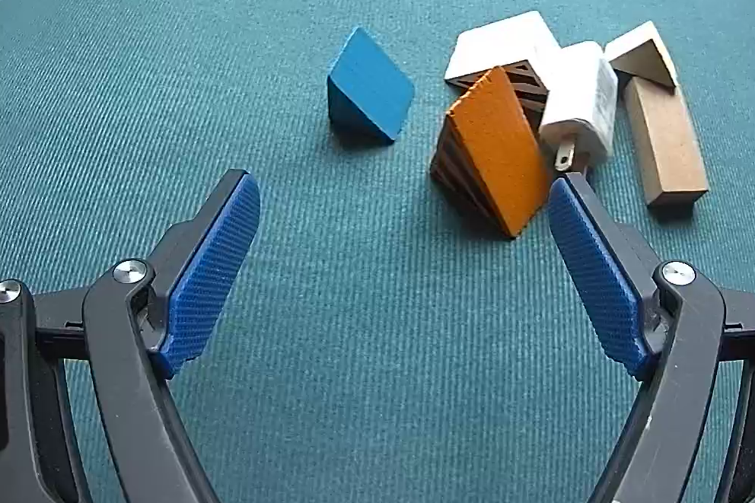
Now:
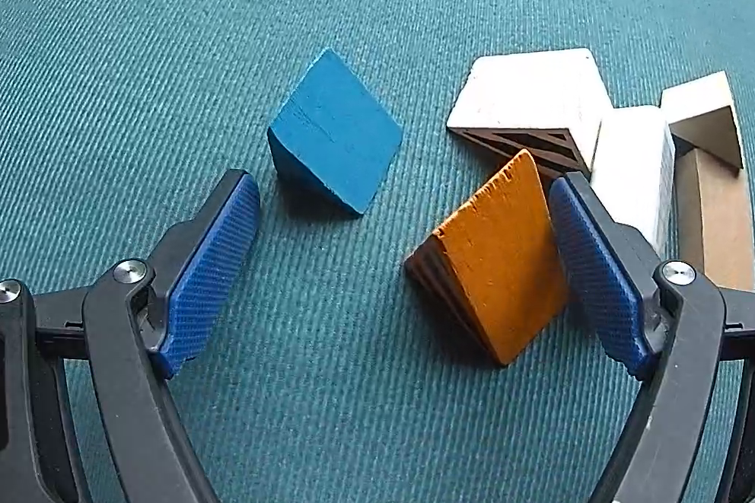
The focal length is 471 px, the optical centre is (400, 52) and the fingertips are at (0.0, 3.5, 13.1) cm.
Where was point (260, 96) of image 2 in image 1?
[309, 73]
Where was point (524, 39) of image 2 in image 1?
[493, 18]
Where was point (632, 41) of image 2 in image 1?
[577, 12]
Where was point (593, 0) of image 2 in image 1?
out of view
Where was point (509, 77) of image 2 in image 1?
[483, 38]
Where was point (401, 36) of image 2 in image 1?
[403, 24]
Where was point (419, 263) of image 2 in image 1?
[439, 158]
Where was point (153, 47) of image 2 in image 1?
[220, 50]
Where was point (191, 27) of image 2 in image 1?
[248, 33]
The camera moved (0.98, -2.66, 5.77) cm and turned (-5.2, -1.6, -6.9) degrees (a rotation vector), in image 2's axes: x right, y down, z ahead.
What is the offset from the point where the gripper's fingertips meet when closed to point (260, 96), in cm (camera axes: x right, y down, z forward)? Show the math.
Same point in image 1: (309, 73)
Lens distortion: small
With the camera's turn undone = (309, 73) rotated by (5.2, 1.6, 6.9) degrees = (323, 20)
Shift in y = 20 - 96 = -76 px
Pixels from centre = 20 - 52 = -32 px
Depth = (focal length · move down - pixels from centre · move ahead) / shift = (471 · (-2.66) - (-32) · 5.77) / (-76) = (-1252.86 - (-184.64)) / (-76) = -1068.22 / (-76) = 14.1 cm
Right of the camera ≈ -4.4 cm
Down from the camera ≈ 1.3 cm
Offset = (right, down, depth) - fingertips = (-4.4, 1.3, 14.1) - (0.0, 3.5, 13.1) = (-4.4, -2.2, 1.0) cm
Between the fingers? maybe
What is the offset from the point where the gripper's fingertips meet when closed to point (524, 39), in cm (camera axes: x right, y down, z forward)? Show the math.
Same point in image 1: (493, 18)
Lens distortion: small
With the camera's turn undone = (493, 18) rotated by (5.2, 1.6, 6.9) degrees = (514, -13)
Shift in y = -13 - 39 = -52 px
Pixels from centre = -13 - 52 = -65 px
Depth = (focal length · move down - pixels from centre · move ahead) / shift = (471 · (-2.66) - (-65) · 5.77) / (-52) = (-1252.86 - (-375.05)) / (-52) = -877.81 / (-52) = 16.9 cm
Right of the camera = (x - centre x) · depth / focal length = (524 - 400) · 16.9 / 471 = 4.4 cm
Down from the camera = (y - centre y) · depth / focal length = (39 - 52) · 16.9 / 471 = -0.5 cm
Offset = (right, down, depth) - fingertips = (4.4, -0.5, 16.9) - (0.0, 3.5, 13.1) = (4.4, -4.0, 3.8) cm
Between the fingers? no
